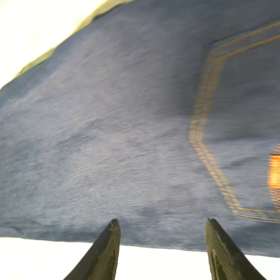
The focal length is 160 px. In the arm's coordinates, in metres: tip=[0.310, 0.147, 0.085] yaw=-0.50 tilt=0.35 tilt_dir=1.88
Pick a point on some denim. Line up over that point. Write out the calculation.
Denim: at (102, 132)
Spot straight below the gripper: (178, 173)
Offset right in the image: about -0.089 m
Offset up in the image: about 0.037 m
Image right, in the arm's axes = (cos(yaw), sin(yaw)) = (cos(-0.50), sin(-0.50)) = (0.878, -0.479)
Image up, in the arm's axes = (-sin(yaw), cos(yaw)) = (0.479, 0.878)
Move = offset right * image right + offset up * image up = -0.089 * (0.878, -0.479) + 0.037 * (0.479, 0.878) = (-0.060, 0.075) m
New position = tip + move = (0.310, 0.147) + (-0.060, 0.075) = (0.250, 0.222) m
Distance to move = sqrt((-0.060)^2 + 0.075^2) = 0.096 m
Lined up before moving (within 0.02 m)? 0.096 >= 0.02, so no
